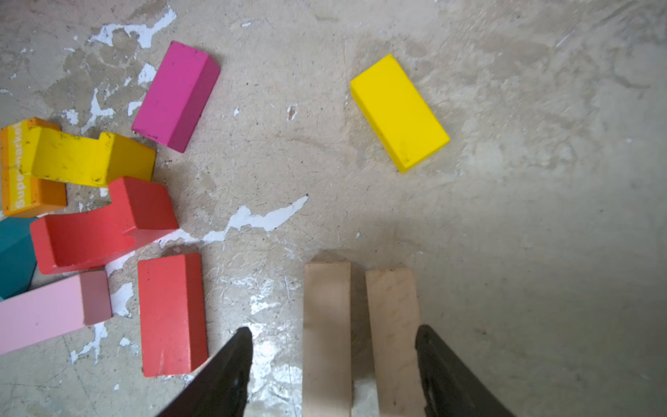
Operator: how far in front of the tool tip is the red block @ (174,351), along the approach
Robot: 2.1 cm
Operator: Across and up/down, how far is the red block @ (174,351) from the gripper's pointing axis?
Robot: left by 8.5 cm, down by 3.7 cm
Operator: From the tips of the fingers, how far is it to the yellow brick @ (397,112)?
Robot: 11.2 cm
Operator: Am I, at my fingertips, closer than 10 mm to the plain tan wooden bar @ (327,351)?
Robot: no
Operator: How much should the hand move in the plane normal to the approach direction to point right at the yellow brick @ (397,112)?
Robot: right by 3.7 cm, up by 7.3 cm
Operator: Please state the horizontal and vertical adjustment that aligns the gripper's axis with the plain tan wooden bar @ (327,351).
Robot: left by 0.1 cm, down by 2.2 cm
